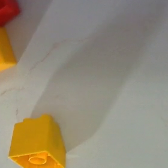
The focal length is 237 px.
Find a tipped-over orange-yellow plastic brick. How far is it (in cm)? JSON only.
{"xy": [38, 144], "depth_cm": 16.3}
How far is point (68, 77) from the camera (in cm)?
17.9
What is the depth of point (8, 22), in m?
0.192
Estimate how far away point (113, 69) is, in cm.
16.7
